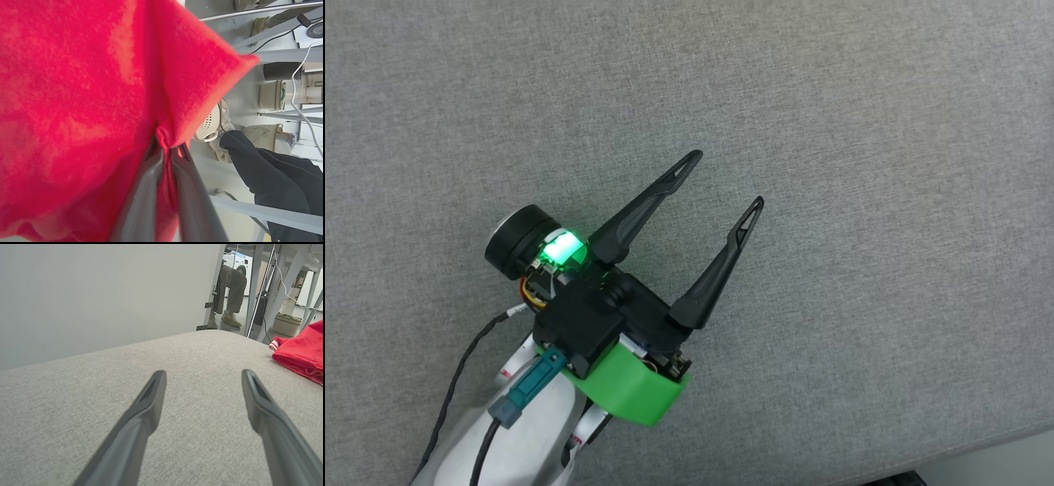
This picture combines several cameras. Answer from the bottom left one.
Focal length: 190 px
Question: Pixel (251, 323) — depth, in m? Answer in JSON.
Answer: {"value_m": 1.209}

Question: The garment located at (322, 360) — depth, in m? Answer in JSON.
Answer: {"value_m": 0.310}

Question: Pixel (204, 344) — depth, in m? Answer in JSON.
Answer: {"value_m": 0.400}

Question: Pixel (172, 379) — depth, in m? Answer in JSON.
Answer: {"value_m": 0.257}

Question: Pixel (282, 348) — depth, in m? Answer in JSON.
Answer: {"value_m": 0.355}

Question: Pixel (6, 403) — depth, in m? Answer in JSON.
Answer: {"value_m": 0.197}

